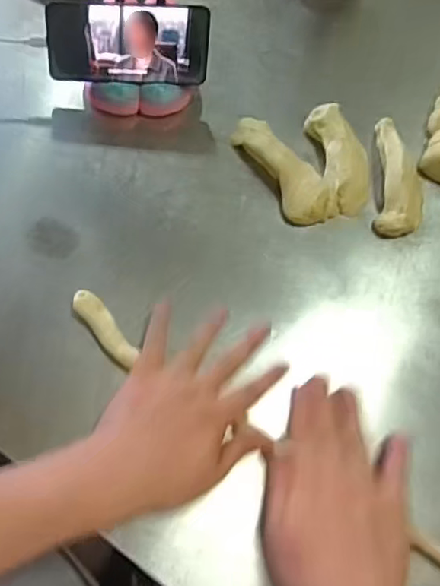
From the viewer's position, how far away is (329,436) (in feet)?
1.550

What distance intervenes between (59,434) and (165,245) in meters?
0.198

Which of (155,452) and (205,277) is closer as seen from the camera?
(155,452)

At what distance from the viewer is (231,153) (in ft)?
1.926

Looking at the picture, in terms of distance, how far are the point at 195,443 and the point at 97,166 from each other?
0.971 feet

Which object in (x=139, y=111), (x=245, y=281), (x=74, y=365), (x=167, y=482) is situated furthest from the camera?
(x=139, y=111)

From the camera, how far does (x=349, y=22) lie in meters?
0.724

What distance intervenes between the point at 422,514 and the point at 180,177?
0.374 meters

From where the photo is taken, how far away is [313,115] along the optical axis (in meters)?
0.611

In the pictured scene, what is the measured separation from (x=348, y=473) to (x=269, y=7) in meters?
0.553

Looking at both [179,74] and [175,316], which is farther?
[179,74]

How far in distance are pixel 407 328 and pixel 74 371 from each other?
1.019 ft

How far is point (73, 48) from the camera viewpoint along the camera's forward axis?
1.792ft

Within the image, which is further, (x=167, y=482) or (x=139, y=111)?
(x=139, y=111)

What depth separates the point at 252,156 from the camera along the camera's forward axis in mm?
576

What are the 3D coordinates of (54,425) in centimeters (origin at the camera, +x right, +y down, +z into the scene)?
(-13.8, 10.9, 46.0)

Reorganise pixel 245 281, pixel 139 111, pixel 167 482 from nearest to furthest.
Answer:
pixel 167 482 → pixel 245 281 → pixel 139 111

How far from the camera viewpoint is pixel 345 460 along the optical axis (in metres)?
0.460

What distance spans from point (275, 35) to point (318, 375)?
427 mm

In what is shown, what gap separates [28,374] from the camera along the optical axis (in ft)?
1.576

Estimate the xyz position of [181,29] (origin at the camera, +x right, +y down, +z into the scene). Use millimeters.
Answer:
(-39, -266, 552)

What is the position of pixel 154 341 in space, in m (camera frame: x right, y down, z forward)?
(-0.057, 0.041, 0.484)

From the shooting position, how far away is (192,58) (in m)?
0.571
